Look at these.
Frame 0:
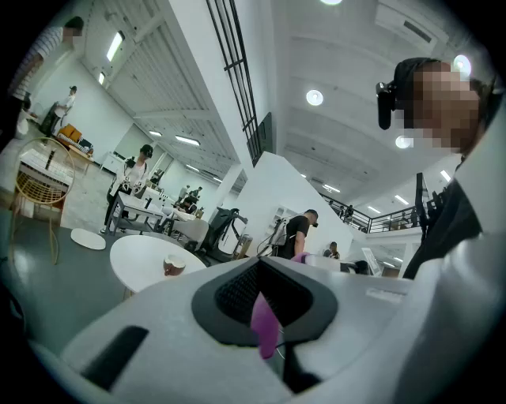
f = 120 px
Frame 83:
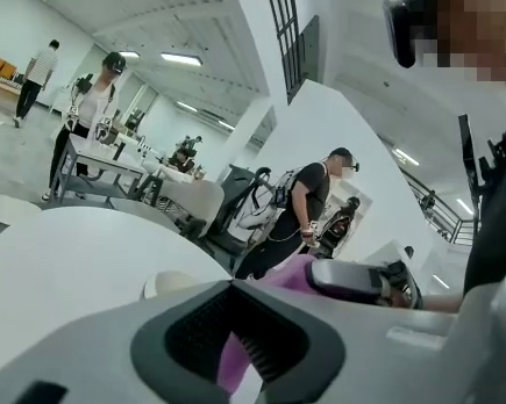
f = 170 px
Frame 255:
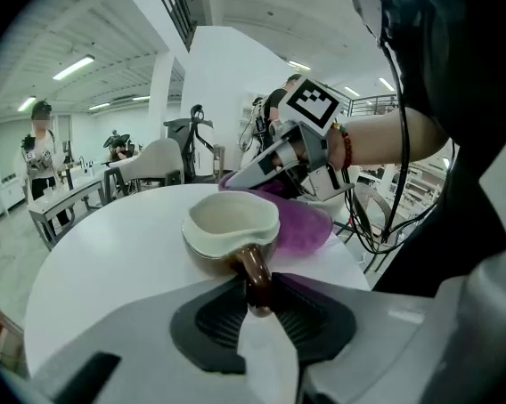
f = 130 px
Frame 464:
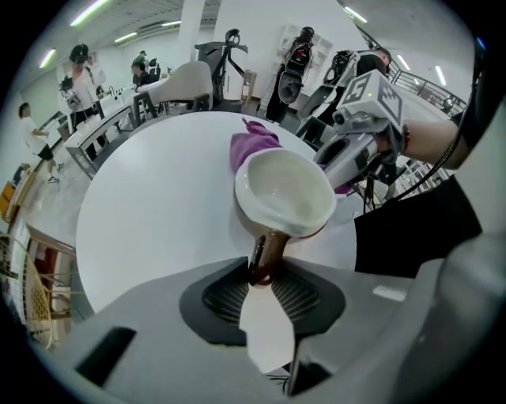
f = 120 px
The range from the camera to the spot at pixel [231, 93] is 1.5 m.
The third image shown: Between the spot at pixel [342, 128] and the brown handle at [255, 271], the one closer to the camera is the brown handle at [255, 271].
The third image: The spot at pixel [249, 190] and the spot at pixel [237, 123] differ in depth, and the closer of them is the spot at pixel [249, 190].
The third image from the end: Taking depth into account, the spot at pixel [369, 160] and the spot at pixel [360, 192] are 0.7 m apart.
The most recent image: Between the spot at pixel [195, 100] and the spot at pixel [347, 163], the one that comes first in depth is the spot at pixel [347, 163].
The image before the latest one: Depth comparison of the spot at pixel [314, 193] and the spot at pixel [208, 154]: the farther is the spot at pixel [208, 154].
